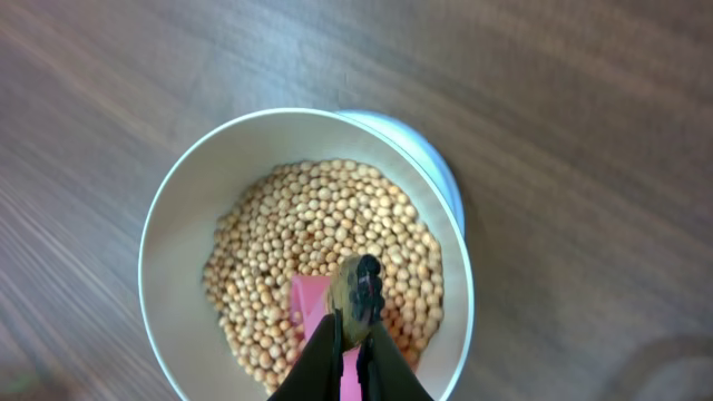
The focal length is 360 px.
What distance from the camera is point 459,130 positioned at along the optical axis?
24.2 centimetres

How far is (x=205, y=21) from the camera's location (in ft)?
0.97

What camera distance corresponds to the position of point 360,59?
26.0cm

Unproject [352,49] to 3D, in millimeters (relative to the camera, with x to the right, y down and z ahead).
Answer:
(0, -109, 262)

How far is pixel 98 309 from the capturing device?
33.3cm

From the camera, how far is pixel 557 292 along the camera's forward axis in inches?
8.98

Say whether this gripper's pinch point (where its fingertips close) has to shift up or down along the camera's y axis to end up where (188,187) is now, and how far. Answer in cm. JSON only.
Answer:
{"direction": "up", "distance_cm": 4.1}

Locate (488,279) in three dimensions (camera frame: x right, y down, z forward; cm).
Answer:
(9.0, 5.3, 23.9)

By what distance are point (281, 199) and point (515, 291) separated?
161mm

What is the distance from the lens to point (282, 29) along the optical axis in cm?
27.6

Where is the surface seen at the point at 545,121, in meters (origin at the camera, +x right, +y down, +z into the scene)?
(0.122, -0.050, 0.228)

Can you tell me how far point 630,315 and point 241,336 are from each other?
23.3cm

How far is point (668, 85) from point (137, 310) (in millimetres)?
428

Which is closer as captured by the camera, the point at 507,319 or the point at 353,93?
the point at 507,319

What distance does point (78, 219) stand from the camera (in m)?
0.34

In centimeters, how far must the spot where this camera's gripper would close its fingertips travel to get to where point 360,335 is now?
1.3

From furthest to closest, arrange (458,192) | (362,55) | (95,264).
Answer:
(95,264)
(362,55)
(458,192)

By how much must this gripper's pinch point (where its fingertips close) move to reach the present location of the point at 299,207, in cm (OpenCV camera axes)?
(-3.1, -3.0, 11.4)

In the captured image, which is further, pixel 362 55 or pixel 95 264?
pixel 95 264

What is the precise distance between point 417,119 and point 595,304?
16.3 centimetres

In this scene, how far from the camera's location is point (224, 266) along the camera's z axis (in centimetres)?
21.8

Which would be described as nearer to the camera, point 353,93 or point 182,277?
point 182,277

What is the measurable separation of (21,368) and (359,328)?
461 mm

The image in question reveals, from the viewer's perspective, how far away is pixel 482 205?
239 millimetres

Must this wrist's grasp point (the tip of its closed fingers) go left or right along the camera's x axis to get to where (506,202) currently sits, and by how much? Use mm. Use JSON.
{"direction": "right", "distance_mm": 100}

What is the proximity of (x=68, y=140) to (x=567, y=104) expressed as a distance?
42.1 centimetres

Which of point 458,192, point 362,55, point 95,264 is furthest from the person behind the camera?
point 95,264
